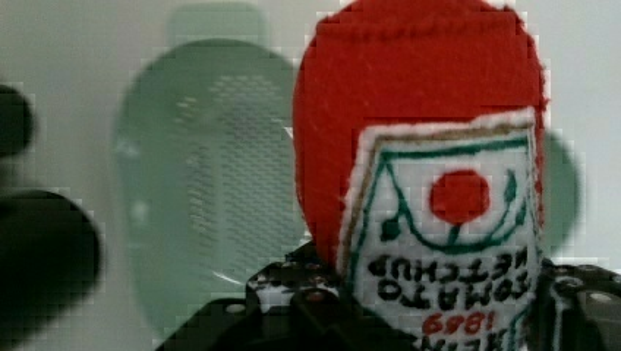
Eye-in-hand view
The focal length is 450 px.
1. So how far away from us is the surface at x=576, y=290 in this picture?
0.118 m
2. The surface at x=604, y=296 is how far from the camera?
0.110 m
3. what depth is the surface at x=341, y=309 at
0.104 m
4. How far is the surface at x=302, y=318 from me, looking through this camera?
0.103 m
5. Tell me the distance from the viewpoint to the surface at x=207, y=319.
0.099 m
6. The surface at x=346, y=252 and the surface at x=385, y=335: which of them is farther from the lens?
the surface at x=346, y=252
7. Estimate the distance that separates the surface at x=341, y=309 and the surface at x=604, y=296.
0.064 m
